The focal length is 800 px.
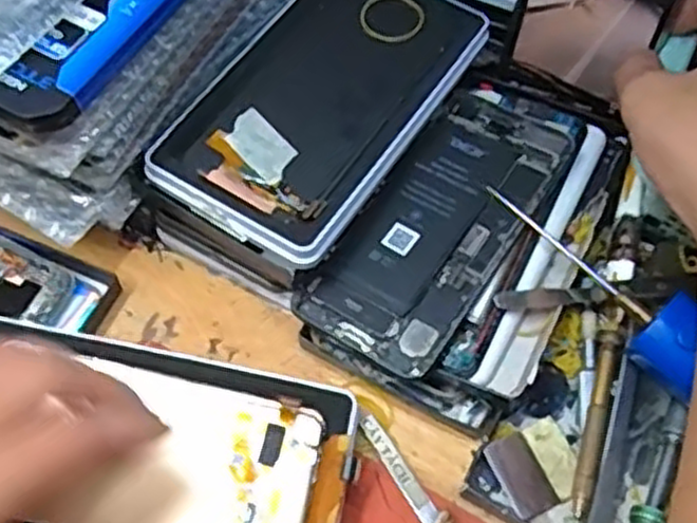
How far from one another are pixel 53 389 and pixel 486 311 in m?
0.196

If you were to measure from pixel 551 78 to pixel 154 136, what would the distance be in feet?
0.711

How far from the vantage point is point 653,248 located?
0.423 metres

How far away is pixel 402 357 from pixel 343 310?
0.038 metres

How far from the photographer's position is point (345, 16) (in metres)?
0.438

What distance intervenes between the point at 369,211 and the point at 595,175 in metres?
0.121

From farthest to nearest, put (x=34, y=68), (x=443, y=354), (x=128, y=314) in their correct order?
(x=128, y=314) > (x=443, y=354) > (x=34, y=68)

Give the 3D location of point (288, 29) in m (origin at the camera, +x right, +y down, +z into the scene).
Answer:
(-0.032, -0.125, 0.433)

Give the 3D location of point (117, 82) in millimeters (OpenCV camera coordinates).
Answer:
(-100, -77, 347)

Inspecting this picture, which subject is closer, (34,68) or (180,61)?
(34,68)

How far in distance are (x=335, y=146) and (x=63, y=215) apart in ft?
0.456

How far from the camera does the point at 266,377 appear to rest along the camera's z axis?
37.2 cm

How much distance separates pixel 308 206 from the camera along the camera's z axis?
14.76 inches

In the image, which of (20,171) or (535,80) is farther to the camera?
(535,80)

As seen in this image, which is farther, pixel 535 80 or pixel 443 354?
pixel 535 80

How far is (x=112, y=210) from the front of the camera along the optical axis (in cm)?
40.1

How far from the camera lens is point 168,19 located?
35.9cm

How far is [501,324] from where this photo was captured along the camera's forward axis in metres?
0.386

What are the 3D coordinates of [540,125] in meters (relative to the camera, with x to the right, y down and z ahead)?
(0.100, -0.071, 0.424)

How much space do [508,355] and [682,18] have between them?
185 mm

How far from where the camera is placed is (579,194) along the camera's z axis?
1.367 feet

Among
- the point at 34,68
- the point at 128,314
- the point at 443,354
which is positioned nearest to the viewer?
the point at 34,68

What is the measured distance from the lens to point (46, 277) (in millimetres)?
404
